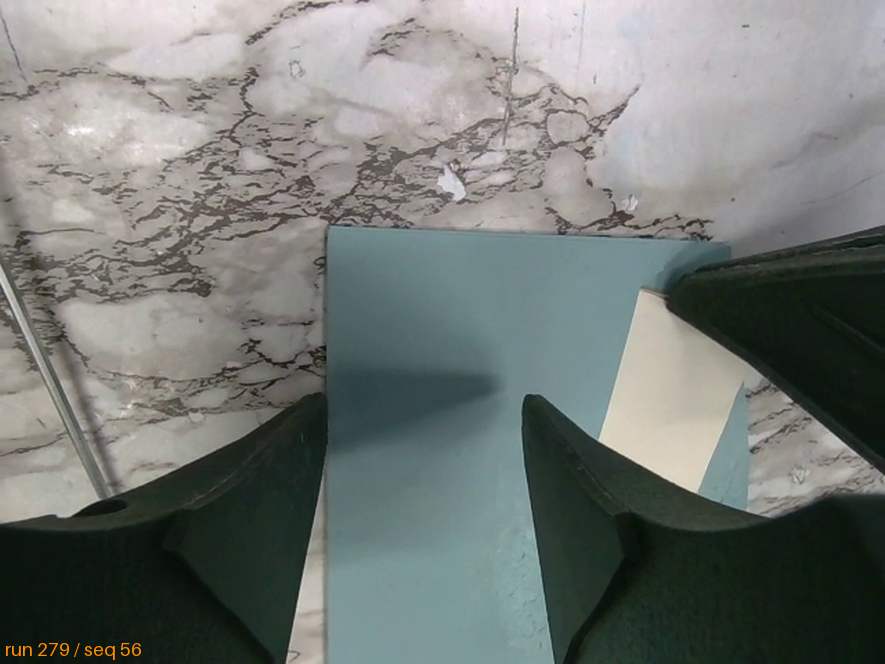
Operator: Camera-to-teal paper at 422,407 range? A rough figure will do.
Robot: 162 millimeters
